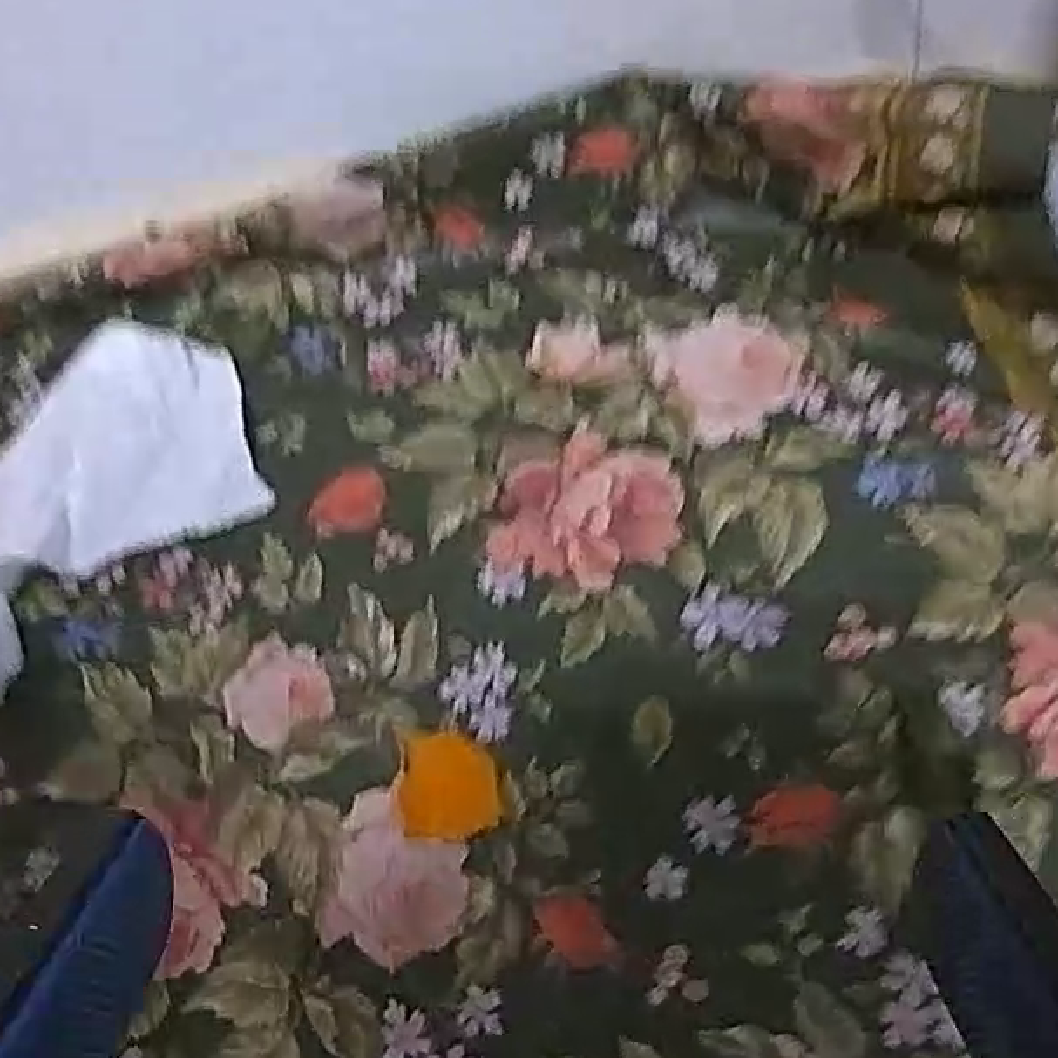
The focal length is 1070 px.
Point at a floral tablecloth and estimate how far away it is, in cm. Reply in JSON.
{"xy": [741, 619], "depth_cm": 29.5}
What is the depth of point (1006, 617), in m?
0.28
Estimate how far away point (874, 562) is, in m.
0.30
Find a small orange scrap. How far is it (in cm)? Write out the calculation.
Pixel: (448, 785)
Endpoints: (396, 786), (504, 786)
Apparent size = 504 − 396 = 108 px
True size ≈ 2.9 cm
Distance = focal length × true size / apparent size = 1070 × 2.9 / 108 = 28.7 cm
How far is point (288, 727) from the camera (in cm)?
29.5
